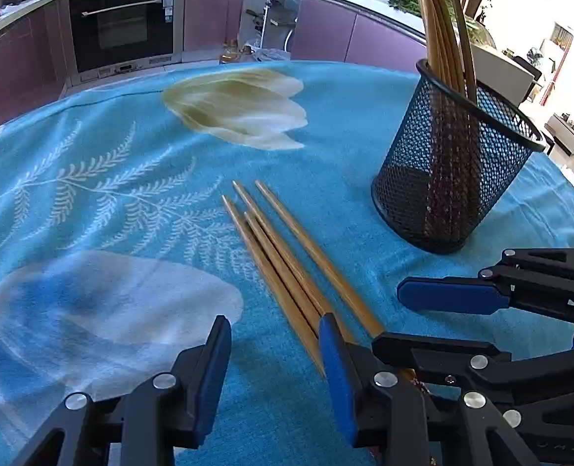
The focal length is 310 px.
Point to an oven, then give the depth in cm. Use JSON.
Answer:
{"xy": [122, 29], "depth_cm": 154.9}

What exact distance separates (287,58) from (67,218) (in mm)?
1560

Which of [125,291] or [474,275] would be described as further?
[474,275]

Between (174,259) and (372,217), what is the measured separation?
0.121 m

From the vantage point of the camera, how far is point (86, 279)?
12.6cm

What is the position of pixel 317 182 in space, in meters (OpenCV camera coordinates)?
(0.020, -0.034, 0.200)

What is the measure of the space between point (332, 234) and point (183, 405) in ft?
0.413

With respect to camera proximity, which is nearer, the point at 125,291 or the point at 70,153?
the point at 125,291

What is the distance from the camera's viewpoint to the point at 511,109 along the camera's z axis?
0.150 m

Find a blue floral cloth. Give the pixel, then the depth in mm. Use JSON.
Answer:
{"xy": [72, 202], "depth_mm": 151}

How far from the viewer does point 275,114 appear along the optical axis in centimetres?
24.5

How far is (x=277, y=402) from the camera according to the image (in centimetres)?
11.1

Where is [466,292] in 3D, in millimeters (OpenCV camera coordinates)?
(89, 28, 129)

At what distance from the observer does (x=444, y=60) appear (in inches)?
5.64

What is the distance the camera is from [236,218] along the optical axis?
16.8 centimetres

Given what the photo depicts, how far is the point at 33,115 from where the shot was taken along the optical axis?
18.0 cm

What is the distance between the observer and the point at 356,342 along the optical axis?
133 mm

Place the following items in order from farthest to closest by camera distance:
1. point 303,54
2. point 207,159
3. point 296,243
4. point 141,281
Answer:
1. point 303,54
2. point 207,159
3. point 296,243
4. point 141,281

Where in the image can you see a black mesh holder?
(454, 173)

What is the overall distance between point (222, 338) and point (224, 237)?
2.57 inches
